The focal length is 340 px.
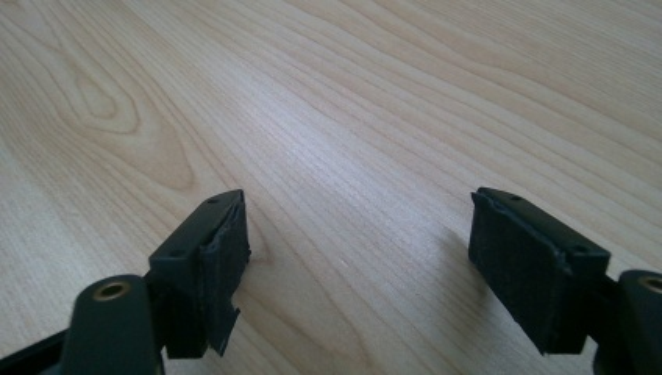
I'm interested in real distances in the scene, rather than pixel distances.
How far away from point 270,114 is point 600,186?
0.12 m

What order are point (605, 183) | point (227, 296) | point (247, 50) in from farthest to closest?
point (247, 50) → point (605, 183) → point (227, 296)

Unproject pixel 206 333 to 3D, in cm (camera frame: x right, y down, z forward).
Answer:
(-2.4, 2.9, 6.7)

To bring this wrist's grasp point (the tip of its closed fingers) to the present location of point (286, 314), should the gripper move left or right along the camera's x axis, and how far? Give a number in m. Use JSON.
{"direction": "left", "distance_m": 0.021}

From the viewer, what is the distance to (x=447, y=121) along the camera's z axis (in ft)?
0.43

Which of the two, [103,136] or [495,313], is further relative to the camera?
[103,136]

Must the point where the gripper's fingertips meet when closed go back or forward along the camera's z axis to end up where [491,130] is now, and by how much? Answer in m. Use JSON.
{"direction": "forward", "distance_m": 0.018}

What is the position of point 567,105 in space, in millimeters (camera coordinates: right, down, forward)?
(96, -33, 137)

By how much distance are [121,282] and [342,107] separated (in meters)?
0.10

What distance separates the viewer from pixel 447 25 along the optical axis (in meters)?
0.16

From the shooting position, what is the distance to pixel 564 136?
0.422 ft

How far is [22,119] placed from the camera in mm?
133

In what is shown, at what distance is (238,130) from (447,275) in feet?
0.30

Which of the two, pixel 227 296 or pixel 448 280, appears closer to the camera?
pixel 227 296

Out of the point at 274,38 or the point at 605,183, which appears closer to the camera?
the point at 605,183

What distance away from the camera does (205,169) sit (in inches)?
4.77

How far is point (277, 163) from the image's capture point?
123 millimetres

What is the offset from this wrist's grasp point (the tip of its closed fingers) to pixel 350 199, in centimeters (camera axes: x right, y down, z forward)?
(-0.2, -0.2, 0.3)

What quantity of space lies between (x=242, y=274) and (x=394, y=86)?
95 millimetres

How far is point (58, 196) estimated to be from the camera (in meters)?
0.12

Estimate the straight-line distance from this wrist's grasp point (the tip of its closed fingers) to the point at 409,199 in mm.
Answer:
18

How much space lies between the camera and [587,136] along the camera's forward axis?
0.13m

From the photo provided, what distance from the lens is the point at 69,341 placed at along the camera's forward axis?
1.93 inches

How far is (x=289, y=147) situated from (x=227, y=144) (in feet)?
0.08

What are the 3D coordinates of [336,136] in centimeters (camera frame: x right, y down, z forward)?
(0.2, -1.9, 12.9)

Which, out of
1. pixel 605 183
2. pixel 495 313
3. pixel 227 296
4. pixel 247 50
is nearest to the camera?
pixel 227 296

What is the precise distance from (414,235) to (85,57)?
162 millimetres
